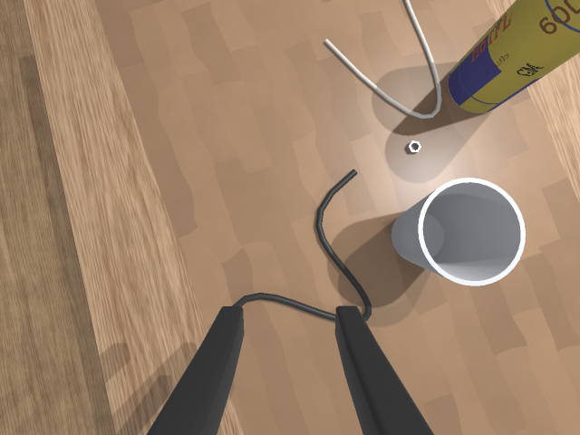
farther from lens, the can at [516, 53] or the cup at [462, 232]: the cup
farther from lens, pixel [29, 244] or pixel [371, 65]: pixel [29, 244]
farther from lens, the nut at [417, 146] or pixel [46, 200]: pixel [46, 200]
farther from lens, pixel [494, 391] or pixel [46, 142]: pixel [46, 142]
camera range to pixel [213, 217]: 27.4 cm
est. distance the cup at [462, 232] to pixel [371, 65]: 16.8 cm
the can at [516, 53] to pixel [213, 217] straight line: 25.1 cm
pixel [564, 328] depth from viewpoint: 27.1 cm
